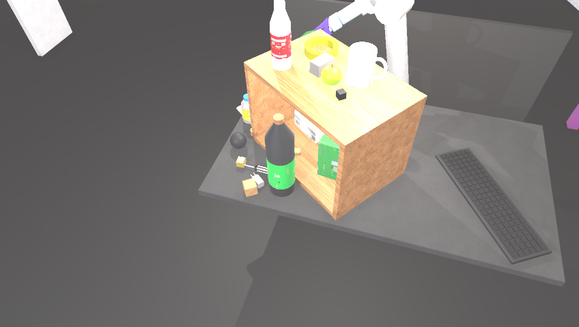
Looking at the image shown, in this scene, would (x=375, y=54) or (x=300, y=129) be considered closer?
(x=375, y=54)

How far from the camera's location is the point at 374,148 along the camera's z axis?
111.0 centimetres

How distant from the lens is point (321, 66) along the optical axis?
1162mm

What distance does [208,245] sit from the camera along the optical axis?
6.267 ft

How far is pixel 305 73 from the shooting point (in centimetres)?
120.1

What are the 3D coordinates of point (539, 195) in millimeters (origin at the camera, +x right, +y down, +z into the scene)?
(810, 103, 1300)

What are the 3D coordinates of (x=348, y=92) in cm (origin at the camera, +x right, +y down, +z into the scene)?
(16.8, -20.3, 113.7)

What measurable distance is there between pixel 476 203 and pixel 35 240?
6.437ft

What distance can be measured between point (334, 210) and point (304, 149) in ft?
0.96

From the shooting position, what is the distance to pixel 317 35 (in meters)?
1.34

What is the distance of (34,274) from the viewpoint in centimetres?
182.8

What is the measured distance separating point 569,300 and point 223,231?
1556mm

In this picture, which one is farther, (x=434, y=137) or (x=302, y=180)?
(x=434, y=137)

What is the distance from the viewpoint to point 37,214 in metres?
2.05

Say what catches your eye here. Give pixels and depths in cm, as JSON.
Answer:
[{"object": "block", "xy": [320, 63], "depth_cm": 116.1}, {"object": "ball", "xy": [238, 140], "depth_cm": 141.6}]

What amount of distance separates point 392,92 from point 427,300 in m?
1.02

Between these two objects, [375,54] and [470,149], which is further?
[470,149]

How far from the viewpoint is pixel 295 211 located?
127.5 cm
